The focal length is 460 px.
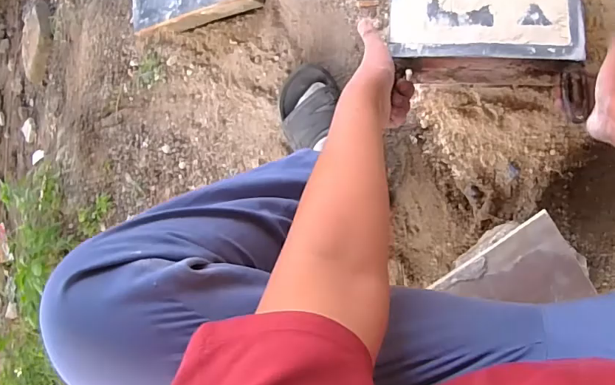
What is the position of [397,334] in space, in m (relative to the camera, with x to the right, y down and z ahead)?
(0.072, 0.120, 0.365)

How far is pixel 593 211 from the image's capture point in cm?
60.3

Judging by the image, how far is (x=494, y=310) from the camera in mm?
402

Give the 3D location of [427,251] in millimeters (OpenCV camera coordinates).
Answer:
(193, 95, 712)

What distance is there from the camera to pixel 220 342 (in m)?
0.253

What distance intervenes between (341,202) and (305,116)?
414 mm

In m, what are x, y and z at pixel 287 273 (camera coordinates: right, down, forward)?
(-0.015, 0.053, 0.303)

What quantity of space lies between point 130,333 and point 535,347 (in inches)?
13.11

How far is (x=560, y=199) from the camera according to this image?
2.013 ft

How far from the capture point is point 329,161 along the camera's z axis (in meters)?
0.393

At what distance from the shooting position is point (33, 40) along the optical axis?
125.9 centimetres

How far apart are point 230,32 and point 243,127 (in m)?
0.179

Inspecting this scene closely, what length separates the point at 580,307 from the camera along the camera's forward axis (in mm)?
380

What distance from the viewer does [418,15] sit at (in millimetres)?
534

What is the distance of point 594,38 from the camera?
552mm

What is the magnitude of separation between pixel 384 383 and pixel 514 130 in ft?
1.447
